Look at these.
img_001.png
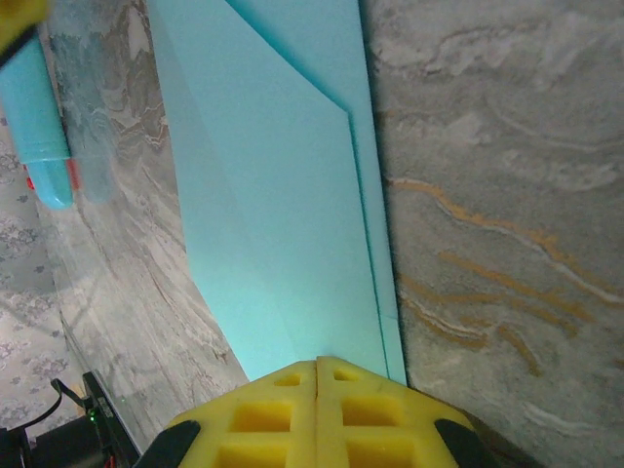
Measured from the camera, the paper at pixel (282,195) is 9.1 cm away.
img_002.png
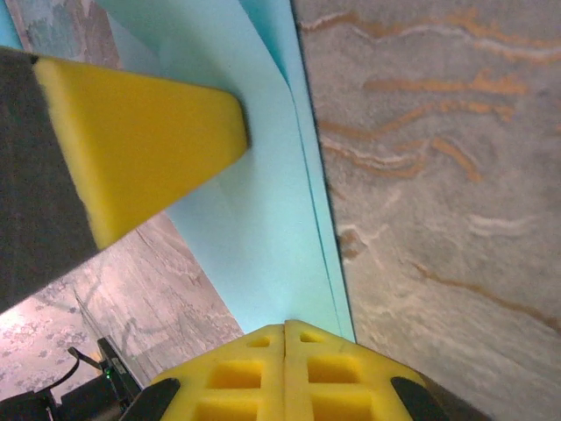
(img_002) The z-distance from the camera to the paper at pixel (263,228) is 9.0 cm.
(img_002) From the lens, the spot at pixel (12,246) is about 6.5 cm away.
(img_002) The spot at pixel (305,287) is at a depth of 8.3 cm.
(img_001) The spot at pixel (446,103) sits 5.8 cm from the camera.
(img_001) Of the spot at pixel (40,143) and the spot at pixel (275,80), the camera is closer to the spot at pixel (275,80).
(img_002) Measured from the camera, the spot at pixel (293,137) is 7.1 cm away.
